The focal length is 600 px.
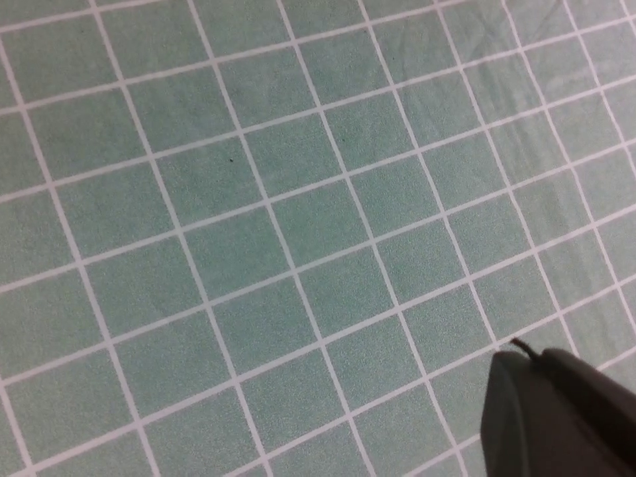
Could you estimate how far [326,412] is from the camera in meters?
0.302

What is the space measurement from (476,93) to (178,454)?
0.266 metres

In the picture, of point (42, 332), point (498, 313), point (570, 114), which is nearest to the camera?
point (42, 332)

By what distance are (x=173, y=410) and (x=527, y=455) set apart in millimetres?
221

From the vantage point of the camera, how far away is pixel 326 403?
0.303 m

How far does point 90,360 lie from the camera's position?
0.269 meters

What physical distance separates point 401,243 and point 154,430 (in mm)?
161

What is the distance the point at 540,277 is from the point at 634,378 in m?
0.087

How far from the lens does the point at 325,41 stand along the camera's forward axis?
0.342 metres

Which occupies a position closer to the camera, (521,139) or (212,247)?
(212,247)

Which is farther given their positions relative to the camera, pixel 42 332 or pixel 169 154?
pixel 169 154

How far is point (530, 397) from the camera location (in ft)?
0.320

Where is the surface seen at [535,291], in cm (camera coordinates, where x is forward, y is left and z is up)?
(35.9, -12.9, -3.2)

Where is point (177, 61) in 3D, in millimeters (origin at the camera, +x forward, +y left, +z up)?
(310, 73, 91)

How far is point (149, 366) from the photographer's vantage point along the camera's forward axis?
0.909ft

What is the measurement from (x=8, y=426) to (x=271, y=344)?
121mm

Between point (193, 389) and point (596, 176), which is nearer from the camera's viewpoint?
point (193, 389)

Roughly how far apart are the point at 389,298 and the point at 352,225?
44mm

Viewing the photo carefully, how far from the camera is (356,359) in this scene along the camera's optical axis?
0.312m

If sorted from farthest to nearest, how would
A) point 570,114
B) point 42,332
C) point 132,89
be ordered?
point 570,114, point 132,89, point 42,332

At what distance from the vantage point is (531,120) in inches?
15.05

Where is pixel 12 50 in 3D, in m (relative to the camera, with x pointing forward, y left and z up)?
(0.283, 0.145, 0.090)

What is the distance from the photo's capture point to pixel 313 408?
29.9 centimetres
